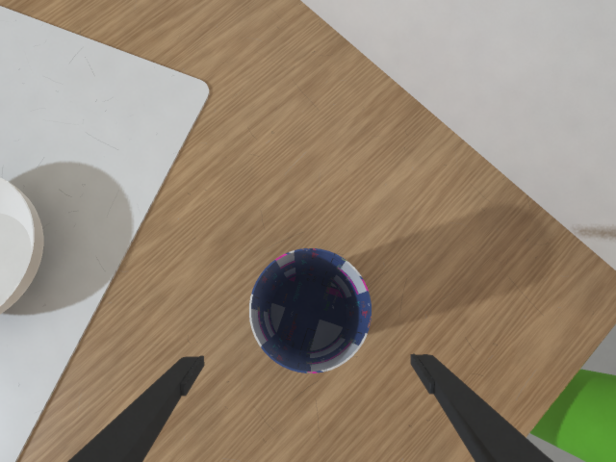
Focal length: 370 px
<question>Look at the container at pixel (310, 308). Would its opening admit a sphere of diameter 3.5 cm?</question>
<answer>yes</answer>
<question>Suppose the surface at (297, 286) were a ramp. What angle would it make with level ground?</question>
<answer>approx. 0 degrees</answer>
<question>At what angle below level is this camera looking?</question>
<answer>approx. 77 degrees</answer>
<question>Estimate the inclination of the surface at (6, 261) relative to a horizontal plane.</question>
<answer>approx. 0 degrees</answer>
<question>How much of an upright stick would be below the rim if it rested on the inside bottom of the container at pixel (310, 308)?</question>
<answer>approx. 10.6 cm</answer>
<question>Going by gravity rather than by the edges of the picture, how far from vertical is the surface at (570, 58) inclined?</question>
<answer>approx. 0 degrees</answer>
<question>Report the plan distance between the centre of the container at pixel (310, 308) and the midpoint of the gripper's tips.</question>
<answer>approx. 2.2 cm</answer>
